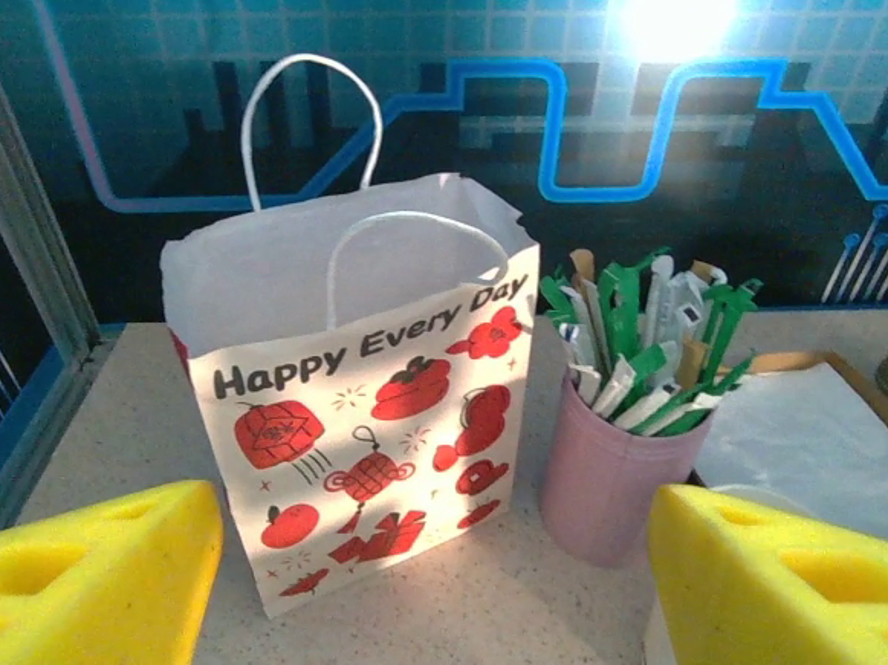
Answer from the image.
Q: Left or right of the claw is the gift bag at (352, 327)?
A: left
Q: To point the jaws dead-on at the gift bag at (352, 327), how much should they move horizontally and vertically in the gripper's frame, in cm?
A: left: 4.1 cm, down: 7.7 cm
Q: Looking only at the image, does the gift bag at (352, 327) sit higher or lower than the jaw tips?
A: higher
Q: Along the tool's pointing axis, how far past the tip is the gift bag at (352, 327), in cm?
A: around 19.2 cm
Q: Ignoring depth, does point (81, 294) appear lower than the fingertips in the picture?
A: no
